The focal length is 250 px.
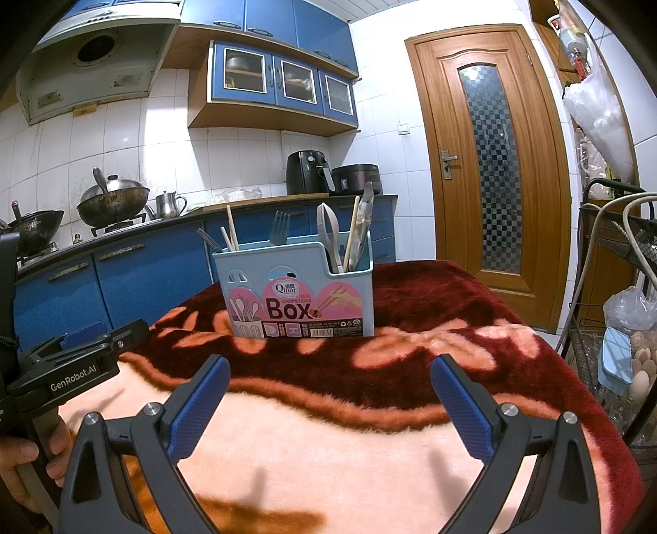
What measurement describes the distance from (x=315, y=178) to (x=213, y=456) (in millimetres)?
1340

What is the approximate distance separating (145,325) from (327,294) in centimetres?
18.4

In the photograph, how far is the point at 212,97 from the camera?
0.789m

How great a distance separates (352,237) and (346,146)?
5.433 feet

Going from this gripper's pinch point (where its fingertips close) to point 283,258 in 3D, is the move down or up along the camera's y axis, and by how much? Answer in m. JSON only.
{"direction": "up", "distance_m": 0.065}

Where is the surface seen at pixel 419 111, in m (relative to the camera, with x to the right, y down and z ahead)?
(0.557, -1.077, 1.222)

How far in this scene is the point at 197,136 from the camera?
1036mm

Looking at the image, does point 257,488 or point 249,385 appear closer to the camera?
point 257,488

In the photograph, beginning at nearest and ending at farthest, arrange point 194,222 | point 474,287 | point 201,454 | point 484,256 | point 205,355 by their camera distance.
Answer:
point 201,454 < point 205,355 < point 474,287 < point 194,222 < point 484,256

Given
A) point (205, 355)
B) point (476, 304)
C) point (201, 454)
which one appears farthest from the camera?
point (476, 304)

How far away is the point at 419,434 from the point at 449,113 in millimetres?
1613

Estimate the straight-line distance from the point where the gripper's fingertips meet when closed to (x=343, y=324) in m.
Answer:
0.152

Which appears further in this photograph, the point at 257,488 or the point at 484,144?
the point at 484,144

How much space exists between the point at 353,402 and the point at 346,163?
181.5cm

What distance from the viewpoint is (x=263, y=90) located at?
95.1cm

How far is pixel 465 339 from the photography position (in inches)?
9.08

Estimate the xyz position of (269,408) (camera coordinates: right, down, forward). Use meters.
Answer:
(-0.047, 0.097, 0.179)

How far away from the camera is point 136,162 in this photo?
83.3 centimetres

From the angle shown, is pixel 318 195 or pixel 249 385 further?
pixel 318 195

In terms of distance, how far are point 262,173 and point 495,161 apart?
136.7 centimetres

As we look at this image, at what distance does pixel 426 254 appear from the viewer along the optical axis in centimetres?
153.6

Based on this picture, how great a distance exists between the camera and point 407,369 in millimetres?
207

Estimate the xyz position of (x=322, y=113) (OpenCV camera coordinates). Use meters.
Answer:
(-0.041, -1.026, 1.254)

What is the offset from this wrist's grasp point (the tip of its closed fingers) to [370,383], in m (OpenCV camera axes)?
(0.033, 0.045, 0.067)

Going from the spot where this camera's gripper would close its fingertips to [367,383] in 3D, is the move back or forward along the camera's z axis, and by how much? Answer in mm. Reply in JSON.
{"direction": "forward", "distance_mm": 69}

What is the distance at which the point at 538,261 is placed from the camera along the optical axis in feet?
3.425

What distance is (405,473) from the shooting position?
4.34 inches
